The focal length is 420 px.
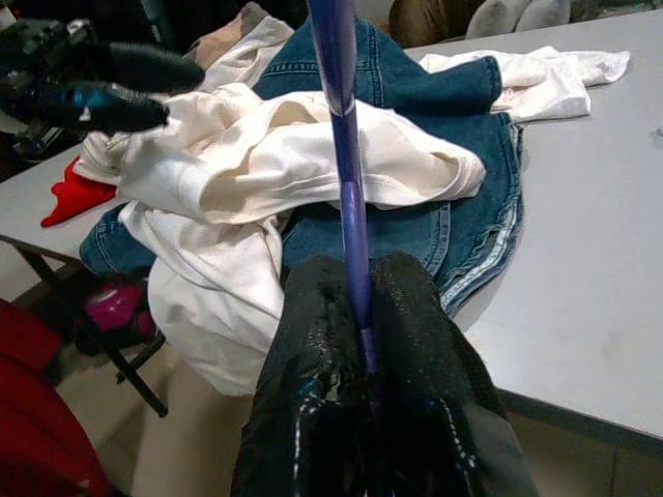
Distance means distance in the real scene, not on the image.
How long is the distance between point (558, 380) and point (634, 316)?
6.1cm

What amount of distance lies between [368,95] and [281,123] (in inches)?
4.68

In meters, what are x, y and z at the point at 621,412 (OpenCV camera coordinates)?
(0.128, 0.074, 0.186)

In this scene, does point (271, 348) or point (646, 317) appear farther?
point (646, 317)

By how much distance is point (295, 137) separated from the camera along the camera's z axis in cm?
30.3

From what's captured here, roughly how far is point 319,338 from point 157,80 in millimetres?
288

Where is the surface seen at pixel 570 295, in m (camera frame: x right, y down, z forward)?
(0.139, 0.029, 0.245)

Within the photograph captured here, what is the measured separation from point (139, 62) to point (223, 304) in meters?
0.18

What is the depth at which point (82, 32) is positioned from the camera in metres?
0.27

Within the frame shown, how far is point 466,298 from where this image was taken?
0.26m

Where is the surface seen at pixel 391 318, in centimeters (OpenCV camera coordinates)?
(1.0, 1.2, 7.0)

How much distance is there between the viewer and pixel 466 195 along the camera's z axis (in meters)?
0.32

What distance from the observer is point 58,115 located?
243 mm

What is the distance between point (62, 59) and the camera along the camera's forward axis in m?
0.26

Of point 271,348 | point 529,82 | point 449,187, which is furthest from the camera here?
point 529,82

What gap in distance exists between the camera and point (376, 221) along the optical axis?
314 mm

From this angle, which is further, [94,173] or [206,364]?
[94,173]

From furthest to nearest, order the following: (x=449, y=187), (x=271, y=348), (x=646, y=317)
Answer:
(x=449, y=187), (x=646, y=317), (x=271, y=348)

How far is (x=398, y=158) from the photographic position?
0.30m

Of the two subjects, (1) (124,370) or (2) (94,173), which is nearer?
(2) (94,173)

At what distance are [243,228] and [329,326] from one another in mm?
264

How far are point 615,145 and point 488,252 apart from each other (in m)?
0.19

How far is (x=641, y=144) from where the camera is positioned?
360mm
